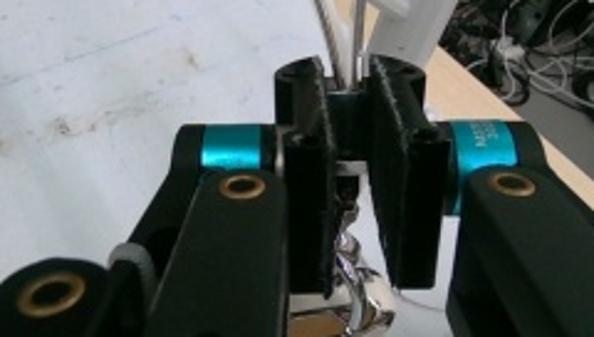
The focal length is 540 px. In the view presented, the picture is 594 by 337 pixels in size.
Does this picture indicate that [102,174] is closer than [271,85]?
Yes

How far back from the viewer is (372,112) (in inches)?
4.29

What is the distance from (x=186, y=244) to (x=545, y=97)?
4.679 ft

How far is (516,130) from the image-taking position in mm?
90

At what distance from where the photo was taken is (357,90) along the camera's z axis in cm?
11.8

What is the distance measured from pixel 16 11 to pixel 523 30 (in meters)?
1.325

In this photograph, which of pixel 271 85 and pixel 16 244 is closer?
pixel 16 244

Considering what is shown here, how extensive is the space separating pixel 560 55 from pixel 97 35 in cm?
135.9

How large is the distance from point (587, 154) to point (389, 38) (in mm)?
1268

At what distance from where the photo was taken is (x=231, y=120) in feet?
1.162

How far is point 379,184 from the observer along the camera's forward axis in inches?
4.06

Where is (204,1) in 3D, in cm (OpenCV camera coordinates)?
(-7.3, -13.2, 41.7)

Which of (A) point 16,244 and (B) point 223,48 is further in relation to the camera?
(B) point 223,48

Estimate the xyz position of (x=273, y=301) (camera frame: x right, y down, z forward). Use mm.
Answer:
(-2, 14, 58)

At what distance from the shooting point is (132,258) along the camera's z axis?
0.072 metres

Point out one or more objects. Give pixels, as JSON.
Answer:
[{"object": "thin silvery metal utensil", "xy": [362, 1]}]

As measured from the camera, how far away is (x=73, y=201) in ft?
0.998

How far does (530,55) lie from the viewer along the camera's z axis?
4.606 ft
